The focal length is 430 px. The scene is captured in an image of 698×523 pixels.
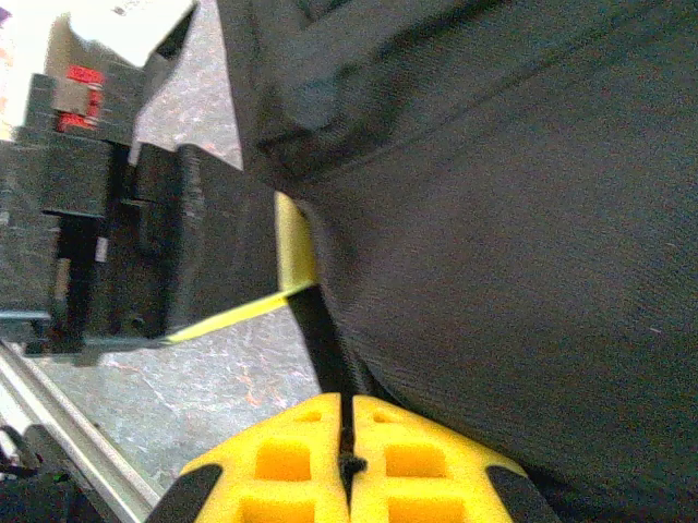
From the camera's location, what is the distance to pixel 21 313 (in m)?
0.082

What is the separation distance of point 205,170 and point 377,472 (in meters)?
0.107

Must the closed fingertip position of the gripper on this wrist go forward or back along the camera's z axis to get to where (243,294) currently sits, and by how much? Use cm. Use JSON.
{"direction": "forward", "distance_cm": 3.7}

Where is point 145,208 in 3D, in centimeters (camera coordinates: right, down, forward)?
(-6.2, -1.5, 12.6)

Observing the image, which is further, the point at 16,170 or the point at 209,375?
the point at 209,375

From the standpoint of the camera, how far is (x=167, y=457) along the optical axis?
315mm

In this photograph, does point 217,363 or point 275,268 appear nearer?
point 275,268

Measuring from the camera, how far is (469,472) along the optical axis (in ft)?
0.206

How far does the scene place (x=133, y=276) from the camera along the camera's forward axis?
12.1 centimetres

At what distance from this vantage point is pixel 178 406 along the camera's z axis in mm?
327

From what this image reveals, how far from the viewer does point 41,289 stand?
0.084 meters

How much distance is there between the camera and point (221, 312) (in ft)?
0.409

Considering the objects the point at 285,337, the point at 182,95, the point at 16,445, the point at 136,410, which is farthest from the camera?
the point at 182,95

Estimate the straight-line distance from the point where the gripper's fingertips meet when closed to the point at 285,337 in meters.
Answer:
0.210

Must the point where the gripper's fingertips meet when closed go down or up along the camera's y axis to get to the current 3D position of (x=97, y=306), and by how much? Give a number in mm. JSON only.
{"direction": "up", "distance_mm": 22}

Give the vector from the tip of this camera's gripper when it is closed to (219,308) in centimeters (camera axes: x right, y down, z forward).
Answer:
(-3.9, -2.0, 3.1)

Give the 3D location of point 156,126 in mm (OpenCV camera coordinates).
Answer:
(-230, -153, 493)

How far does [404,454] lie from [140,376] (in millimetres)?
353

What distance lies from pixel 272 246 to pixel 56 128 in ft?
0.219

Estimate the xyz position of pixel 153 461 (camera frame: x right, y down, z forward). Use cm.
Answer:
(-15.2, 15.5, 32.1)

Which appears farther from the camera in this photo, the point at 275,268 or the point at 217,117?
the point at 217,117

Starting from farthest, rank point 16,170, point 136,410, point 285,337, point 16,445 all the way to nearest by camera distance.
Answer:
point 16,445, point 136,410, point 285,337, point 16,170

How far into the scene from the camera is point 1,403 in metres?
0.453

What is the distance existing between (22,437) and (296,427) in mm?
466

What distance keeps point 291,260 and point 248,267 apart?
0.66 inches

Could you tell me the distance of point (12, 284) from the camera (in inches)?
3.22

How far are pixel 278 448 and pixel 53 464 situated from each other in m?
0.408
